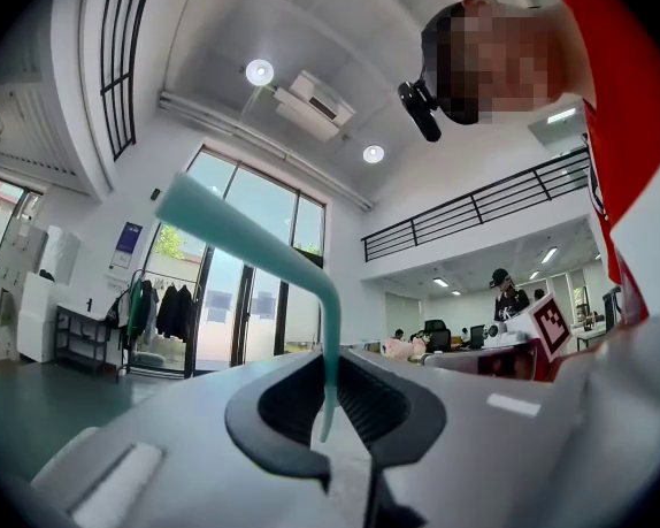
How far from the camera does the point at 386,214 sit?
4.748 m

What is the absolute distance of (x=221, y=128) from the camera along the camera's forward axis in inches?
105.98

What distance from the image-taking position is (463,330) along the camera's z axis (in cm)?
562.7

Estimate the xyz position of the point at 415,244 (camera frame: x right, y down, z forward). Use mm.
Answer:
(2059, -476, 3903)

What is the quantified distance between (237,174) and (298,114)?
1.870 m

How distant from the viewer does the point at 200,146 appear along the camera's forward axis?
2647mm

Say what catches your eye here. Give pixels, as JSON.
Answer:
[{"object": "straw", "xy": [254, 245]}]

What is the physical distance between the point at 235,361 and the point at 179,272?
1.775 metres

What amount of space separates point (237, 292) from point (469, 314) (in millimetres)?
7842

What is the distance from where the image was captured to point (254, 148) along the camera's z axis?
339.1cm

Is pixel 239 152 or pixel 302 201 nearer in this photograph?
pixel 239 152

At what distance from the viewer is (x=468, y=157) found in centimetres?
312.4

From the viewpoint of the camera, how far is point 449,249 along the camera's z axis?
3.240m

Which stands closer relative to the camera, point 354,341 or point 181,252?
point 181,252

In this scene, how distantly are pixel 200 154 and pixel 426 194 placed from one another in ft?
17.526

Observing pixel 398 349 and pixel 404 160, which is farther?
pixel 404 160

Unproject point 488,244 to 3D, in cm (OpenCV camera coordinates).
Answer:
(304.9, -38.8, 264.5)

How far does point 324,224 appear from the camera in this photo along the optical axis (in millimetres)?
4676
